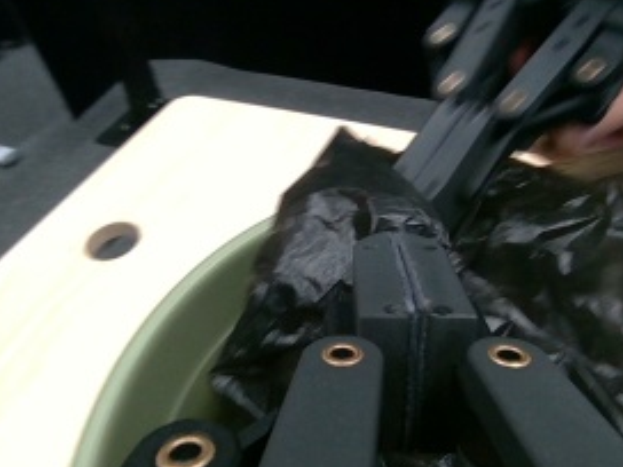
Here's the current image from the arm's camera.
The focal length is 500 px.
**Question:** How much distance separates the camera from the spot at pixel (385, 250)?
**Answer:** Roughly 9.9 cm

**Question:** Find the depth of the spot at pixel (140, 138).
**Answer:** Roughly 59.6 cm

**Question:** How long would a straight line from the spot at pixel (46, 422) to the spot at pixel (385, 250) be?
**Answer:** Roughly 35.0 cm

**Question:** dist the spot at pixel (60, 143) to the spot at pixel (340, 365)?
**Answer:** Roughly 198.9 cm

